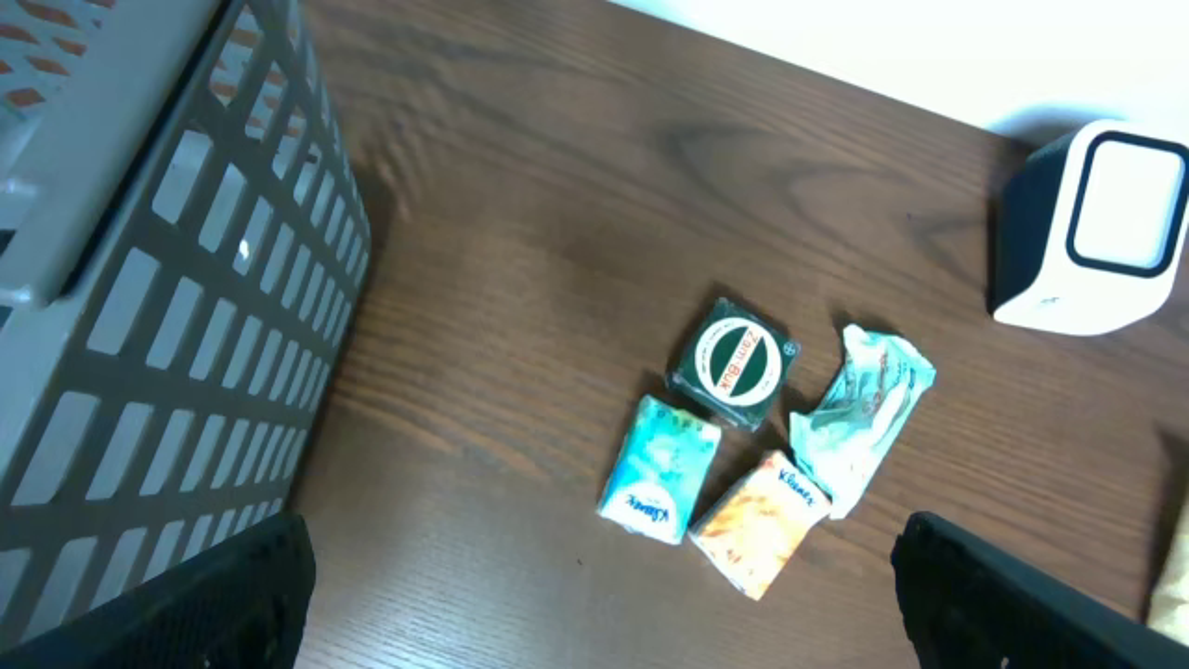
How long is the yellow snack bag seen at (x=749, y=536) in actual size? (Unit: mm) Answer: 74
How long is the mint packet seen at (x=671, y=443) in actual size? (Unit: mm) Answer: 75
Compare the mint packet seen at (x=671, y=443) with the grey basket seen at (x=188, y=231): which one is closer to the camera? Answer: grey basket
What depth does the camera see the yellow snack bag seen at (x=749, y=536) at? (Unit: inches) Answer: 13.8
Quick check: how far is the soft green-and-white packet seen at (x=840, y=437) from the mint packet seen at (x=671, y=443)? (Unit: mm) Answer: 103
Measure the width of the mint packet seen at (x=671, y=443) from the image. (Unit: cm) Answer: 4.9
